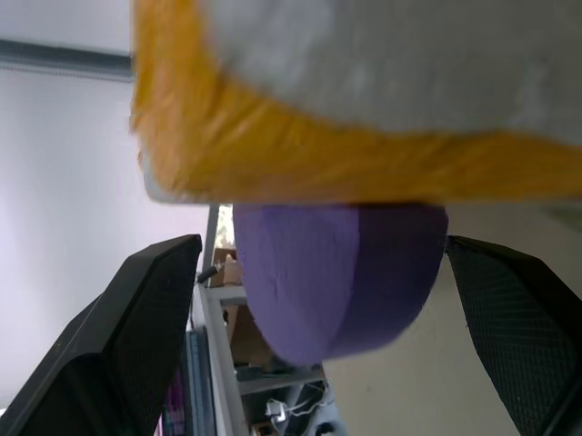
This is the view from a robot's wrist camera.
Between the purple block at (341, 273) and the point at (179, 281), how far is it? Roughly is fine. Answer in a sentence. A straight line from the point at (179, 281) to the purple block at (341, 273) would be 38 millimetres long.
What is the direct line distance between the point at (550, 409) and the point at (544, 317)? Roughly is fine. Answer in a sentence. The distance from the point at (550, 409) to the point at (544, 317) is 16 millimetres.
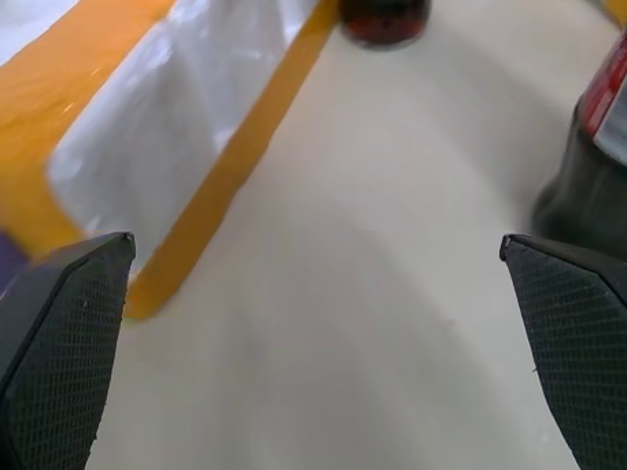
Between the taped box at (89, 59) and the point at (320, 2), how far is it? Roughly is fine. Answer in a sentence. A straight line from the point at (320, 2) to the taped box at (89, 59) would be 163 millimetres long.
What is the direct line distance between the point at (620, 119) and the point at (78, 124)? Roughly is fine. Answer in a sentence. The distance from the point at (620, 119) to the point at (78, 124) is 164 millimetres.
